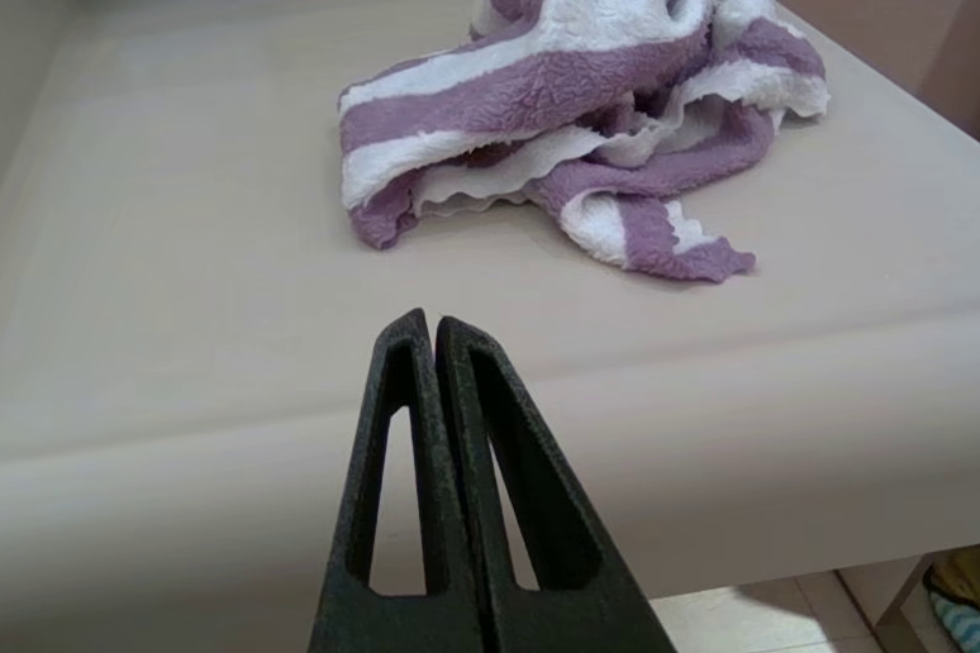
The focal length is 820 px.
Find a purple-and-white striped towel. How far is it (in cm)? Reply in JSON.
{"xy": [627, 76], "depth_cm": 26.3}
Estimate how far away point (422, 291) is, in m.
0.258
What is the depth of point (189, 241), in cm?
28.6
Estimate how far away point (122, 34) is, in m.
0.411
